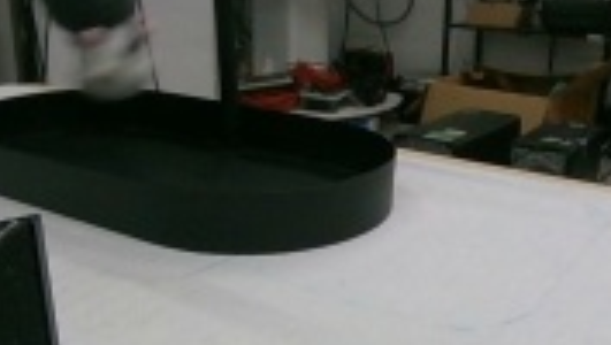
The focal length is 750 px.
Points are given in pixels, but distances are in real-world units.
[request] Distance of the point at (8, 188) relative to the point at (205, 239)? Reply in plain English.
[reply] The distance is about 5in.
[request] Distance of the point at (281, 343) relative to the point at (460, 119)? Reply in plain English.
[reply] The distance is about 68in.
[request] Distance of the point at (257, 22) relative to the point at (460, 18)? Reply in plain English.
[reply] The distance is about 36in.
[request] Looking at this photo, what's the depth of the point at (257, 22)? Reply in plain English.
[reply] That's 127in.
